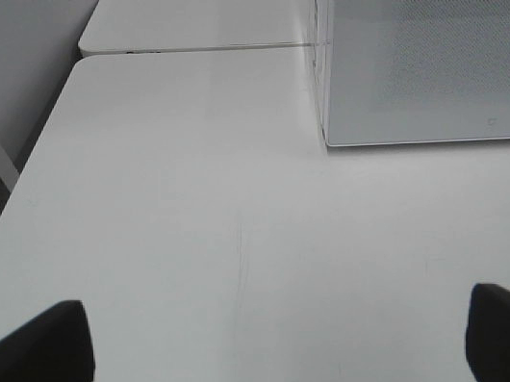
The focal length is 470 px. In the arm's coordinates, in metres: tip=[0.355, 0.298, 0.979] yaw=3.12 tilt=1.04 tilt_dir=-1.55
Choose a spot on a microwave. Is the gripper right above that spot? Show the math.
Microwave: at (411, 71)
Where the gripper would land: below the picture
Gap right in the picture ≈ 0.116 m
Gap up in the picture ≈ 0.341 m
Picture right, in the arm's axes = (cos(yaw), sin(yaw)) = (cos(3.12), sin(3.12)) = (-1.000, 0.022)
Picture up, in the arm's axes = (-sin(yaw), cos(yaw)) = (-0.022, -1.000)
Move = gap right × picture right + gap up × picture up = 0.116 × (-1.000, 0.022) + 0.341 × (-0.022, -1.000) = (-0.124, -0.338) m
New position = tip + move = (0.355, 0.298) + (-0.124, -0.338) = (0.231, -0.040) m
Length of the move = √((-0.124)² + (-0.338)²) = 0.360 m
Lined up (within 0.02 m)? 0.360 ≥ 0.02, so no
